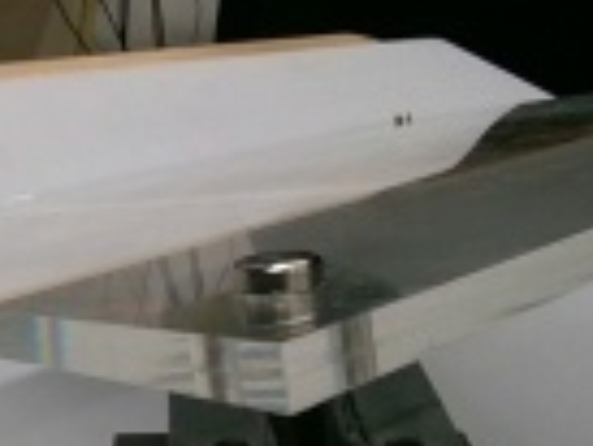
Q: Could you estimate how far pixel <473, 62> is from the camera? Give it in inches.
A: 25.3 inches
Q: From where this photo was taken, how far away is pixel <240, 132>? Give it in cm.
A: 45.3 centimetres
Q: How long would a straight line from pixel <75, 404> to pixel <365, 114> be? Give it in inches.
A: 11.5 inches
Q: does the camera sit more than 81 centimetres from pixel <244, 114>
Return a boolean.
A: False
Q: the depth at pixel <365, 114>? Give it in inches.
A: 20.2 inches
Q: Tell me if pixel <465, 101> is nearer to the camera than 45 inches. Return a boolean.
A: True
